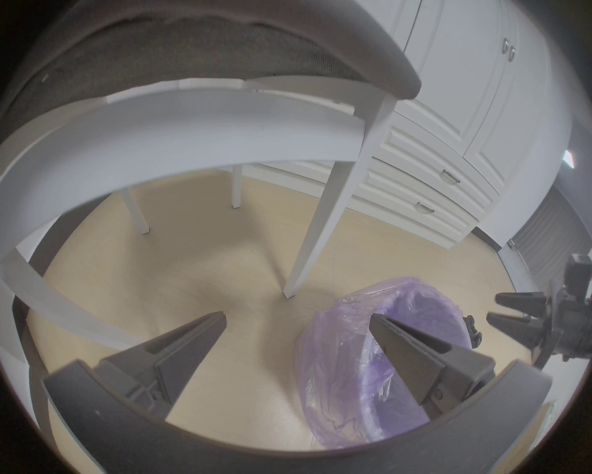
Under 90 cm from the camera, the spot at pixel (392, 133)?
Yes.
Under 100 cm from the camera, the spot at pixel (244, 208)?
Yes.
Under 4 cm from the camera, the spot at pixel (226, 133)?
No.
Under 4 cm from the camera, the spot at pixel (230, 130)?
No.
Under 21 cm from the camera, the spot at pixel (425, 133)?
No.
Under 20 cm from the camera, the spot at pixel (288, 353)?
No.
